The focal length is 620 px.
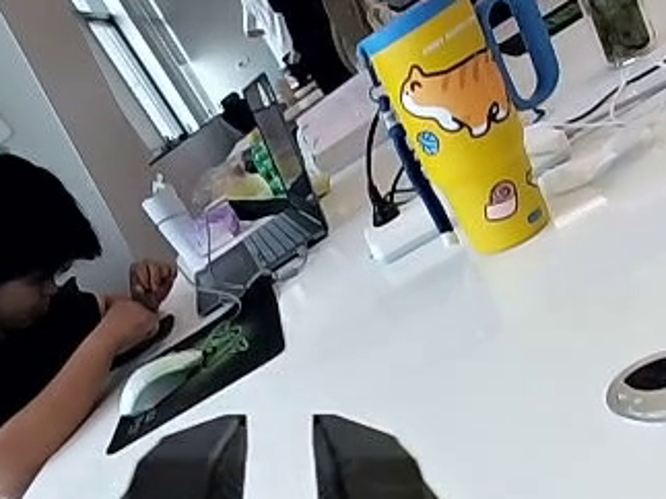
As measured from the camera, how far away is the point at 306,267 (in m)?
0.883

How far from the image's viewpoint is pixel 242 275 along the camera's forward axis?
0.988 m

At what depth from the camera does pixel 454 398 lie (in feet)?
1.307

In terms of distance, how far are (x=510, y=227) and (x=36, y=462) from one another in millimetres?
621

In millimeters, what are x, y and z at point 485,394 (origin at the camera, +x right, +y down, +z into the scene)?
(94, 89, 386)

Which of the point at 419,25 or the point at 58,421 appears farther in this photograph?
the point at 58,421

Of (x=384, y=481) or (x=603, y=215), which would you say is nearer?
(x=384, y=481)

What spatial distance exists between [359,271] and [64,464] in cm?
42.3

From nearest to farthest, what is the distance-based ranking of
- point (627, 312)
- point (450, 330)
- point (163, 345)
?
point (627, 312)
point (450, 330)
point (163, 345)

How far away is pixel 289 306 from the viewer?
77.1cm

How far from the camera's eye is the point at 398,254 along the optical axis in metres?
0.702

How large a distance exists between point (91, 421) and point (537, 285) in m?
0.600

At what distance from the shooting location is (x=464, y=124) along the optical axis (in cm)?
54.0

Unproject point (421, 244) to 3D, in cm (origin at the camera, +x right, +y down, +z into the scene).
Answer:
(9.4, -0.3, 69.7)

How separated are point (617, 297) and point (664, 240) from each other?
64 mm

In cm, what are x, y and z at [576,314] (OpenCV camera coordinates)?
(15.5, 4.3, 41.8)

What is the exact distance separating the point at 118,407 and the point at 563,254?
0.572 metres

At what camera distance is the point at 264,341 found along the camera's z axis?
69.2 cm

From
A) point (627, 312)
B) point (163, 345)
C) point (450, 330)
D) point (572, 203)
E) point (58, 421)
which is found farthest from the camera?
point (163, 345)

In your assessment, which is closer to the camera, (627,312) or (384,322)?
(627,312)

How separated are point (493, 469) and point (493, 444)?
21 millimetres

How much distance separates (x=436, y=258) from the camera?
639 mm

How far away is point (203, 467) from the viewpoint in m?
0.071
